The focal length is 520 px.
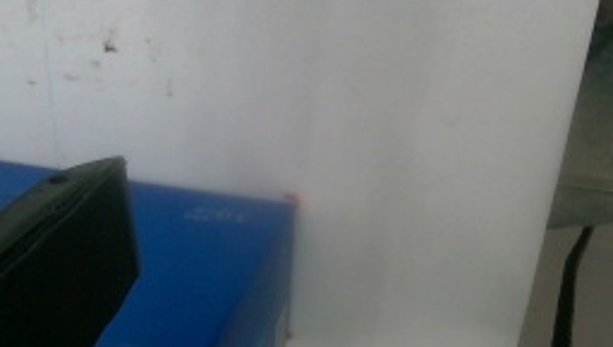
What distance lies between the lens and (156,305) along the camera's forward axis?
214 mm

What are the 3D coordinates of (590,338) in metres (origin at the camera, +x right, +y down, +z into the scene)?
(0.559, 0.325, 0.996)

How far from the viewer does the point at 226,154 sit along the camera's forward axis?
0.307 meters

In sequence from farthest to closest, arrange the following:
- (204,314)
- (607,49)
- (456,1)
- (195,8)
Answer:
1. (607,49)
2. (195,8)
3. (456,1)
4. (204,314)

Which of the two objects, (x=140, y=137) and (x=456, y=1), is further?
(x=140, y=137)

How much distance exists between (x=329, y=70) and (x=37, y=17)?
0.563ft

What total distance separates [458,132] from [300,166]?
9.0cm

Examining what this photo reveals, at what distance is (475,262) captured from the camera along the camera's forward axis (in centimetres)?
29.7

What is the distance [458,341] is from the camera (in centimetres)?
31.7

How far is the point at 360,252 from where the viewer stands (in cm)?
31.0

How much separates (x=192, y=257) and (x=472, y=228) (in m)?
0.153

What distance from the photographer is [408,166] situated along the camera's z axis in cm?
28.6

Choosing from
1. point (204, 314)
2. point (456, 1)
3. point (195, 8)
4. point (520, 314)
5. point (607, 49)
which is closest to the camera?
point (204, 314)

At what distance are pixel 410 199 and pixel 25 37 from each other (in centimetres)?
24.2

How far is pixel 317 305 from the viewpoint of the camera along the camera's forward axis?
1.079 ft

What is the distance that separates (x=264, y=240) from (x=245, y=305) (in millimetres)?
45

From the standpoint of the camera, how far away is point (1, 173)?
0.321 meters

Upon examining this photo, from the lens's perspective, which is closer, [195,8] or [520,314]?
[195,8]

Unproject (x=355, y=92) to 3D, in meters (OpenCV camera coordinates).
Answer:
(0.027, -0.044, 0.279)

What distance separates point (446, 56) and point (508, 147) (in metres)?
0.059

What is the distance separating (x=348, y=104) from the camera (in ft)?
0.925

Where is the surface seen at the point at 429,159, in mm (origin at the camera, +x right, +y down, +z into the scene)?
(68, -8, 283)

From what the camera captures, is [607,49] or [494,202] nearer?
[494,202]
